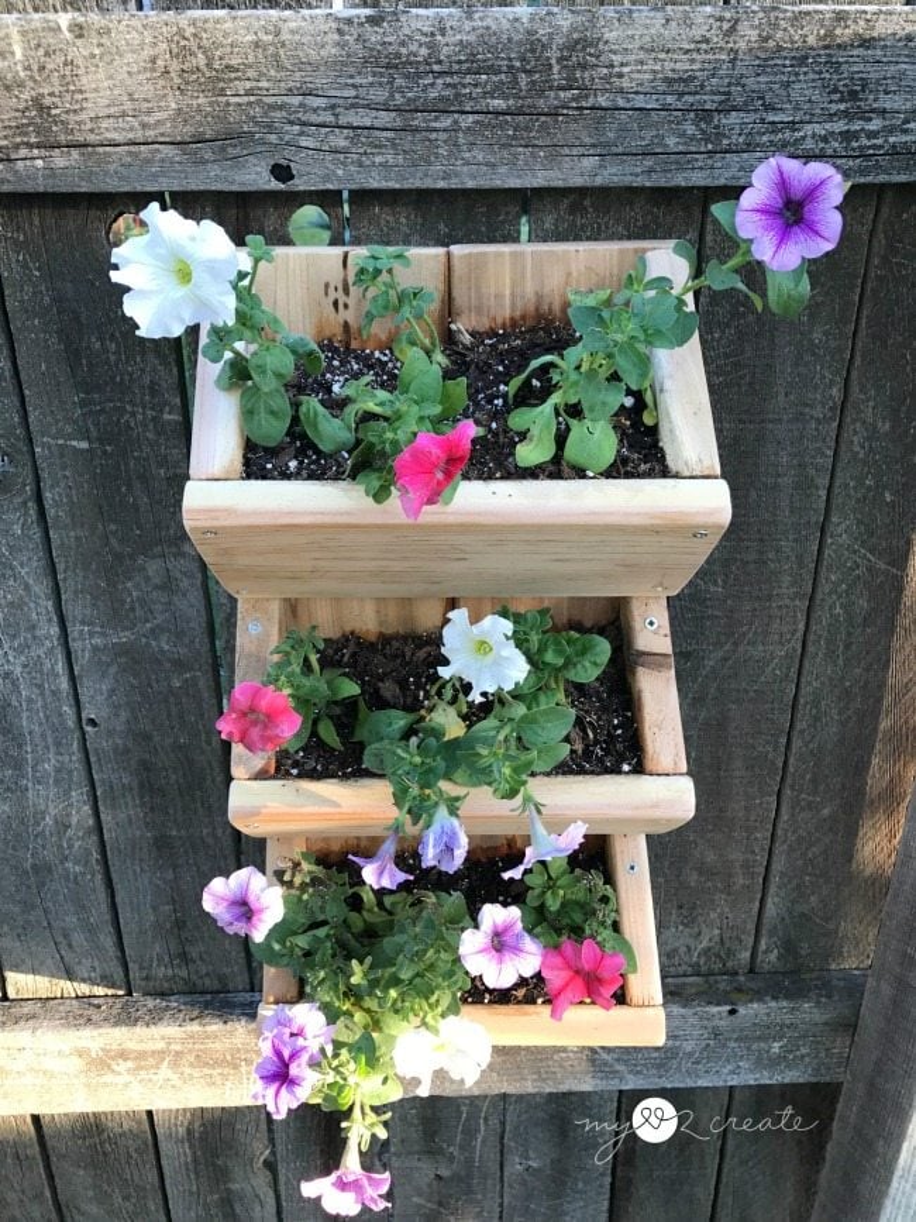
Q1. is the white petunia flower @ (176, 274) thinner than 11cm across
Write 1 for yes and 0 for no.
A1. 1

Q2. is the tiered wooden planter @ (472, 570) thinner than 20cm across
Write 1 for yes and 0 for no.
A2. 0

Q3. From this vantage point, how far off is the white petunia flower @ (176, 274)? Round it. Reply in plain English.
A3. The picture puts the white petunia flower @ (176, 274) at a depth of 95cm.

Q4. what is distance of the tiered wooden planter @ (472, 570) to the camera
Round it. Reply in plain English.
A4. The distance between the lens and the tiered wooden planter @ (472, 570) is 103cm.

